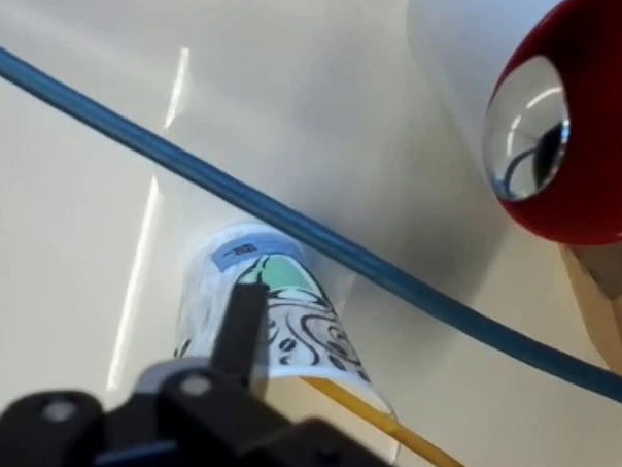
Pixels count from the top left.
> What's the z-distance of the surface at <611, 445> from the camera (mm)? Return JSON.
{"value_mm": 491}
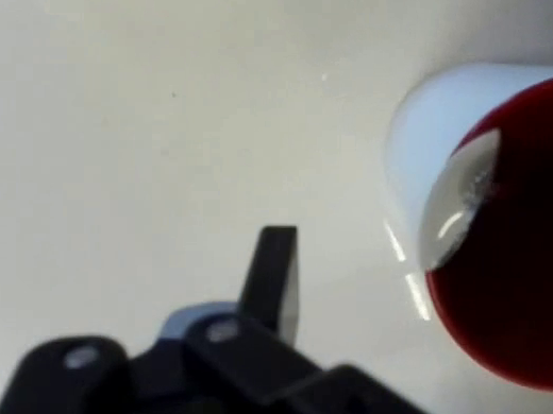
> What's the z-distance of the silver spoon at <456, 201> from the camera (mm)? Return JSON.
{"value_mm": 188}
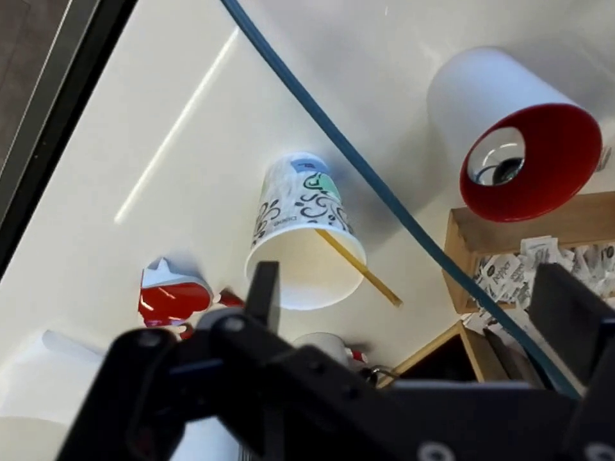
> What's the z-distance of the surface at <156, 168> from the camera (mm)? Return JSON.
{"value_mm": 409}
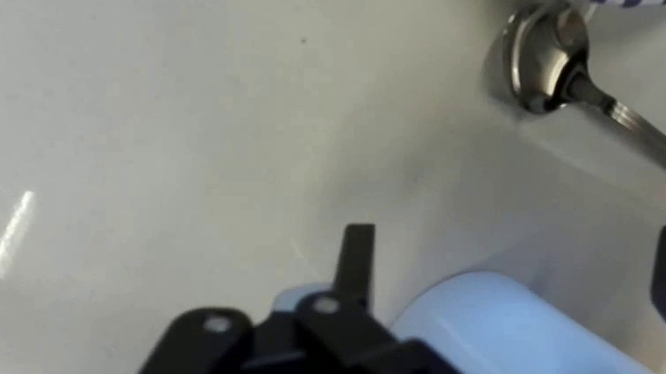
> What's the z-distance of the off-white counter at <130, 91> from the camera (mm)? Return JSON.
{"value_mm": 171}
